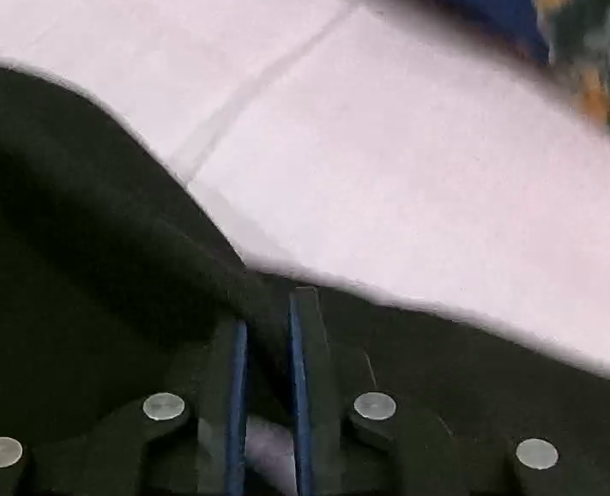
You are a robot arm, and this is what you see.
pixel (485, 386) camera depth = 21 centimeters.
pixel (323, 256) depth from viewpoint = 26 centimeters.
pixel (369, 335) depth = 21 centimeters.
